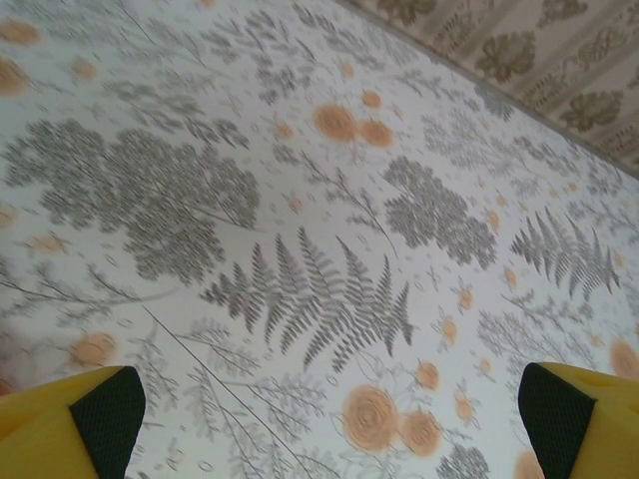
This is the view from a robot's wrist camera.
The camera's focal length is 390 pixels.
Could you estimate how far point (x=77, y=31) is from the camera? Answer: I'd say 27.9cm.
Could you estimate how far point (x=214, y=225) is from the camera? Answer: I'd say 26.7cm.
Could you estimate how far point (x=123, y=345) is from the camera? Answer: I'd say 22.0cm.
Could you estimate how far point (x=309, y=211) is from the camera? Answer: I'd say 30.0cm.
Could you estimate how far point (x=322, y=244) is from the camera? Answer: I'd say 29.4cm.
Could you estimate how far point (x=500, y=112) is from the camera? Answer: I'd say 45.0cm.
